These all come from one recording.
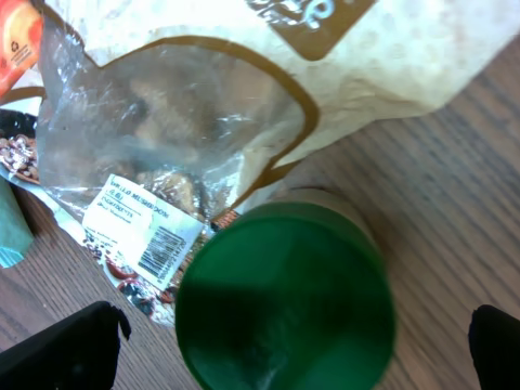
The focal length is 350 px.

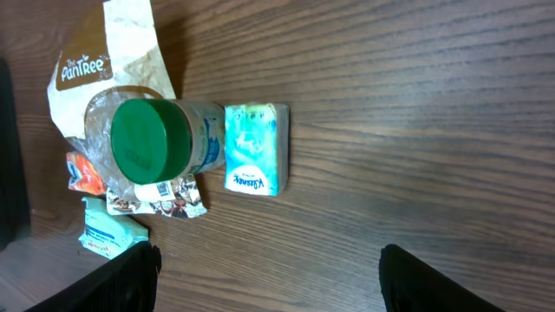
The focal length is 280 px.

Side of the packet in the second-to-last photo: left.
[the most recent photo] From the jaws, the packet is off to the left as seen in the photo.
